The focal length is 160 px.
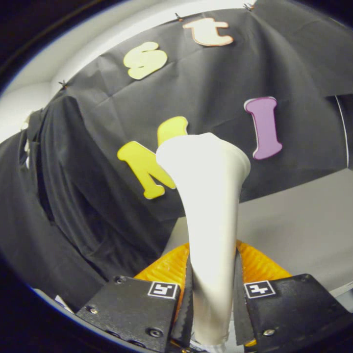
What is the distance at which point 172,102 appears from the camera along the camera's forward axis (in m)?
0.591

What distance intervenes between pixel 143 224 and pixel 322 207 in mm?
397

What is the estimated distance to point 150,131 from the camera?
25.97 inches

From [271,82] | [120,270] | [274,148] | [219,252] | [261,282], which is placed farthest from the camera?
[274,148]

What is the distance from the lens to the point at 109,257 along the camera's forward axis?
28.8 cm

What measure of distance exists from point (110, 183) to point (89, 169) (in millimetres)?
59

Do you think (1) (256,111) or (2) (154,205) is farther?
(2) (154,205)

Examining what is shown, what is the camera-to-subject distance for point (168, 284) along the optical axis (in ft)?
0.211

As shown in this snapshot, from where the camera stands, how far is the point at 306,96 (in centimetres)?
37.8

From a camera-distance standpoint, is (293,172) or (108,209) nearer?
(108,209)

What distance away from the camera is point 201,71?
0.501 m

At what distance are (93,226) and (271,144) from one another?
2.302ft

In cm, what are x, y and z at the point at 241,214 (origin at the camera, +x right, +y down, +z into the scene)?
(15.5, 10.8, 35.2)

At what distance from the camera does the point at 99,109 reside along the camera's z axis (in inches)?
26.71

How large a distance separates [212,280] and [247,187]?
67.7cm

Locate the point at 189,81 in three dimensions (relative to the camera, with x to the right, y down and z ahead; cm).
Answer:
(2.6, -44.4, 53.5)

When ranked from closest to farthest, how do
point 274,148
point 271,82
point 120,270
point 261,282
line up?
point 261,282
point 120,270
point 271,82
point 274,148

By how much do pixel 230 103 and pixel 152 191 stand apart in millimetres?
573

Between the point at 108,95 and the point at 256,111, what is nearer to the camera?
the point at 256,111

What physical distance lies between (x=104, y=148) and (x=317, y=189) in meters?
0.881

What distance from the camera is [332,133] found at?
0.390 metres

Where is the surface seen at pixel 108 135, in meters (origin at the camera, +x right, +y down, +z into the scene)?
(-0.355, -0.228, 0.715)

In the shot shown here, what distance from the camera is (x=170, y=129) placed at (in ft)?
2.085
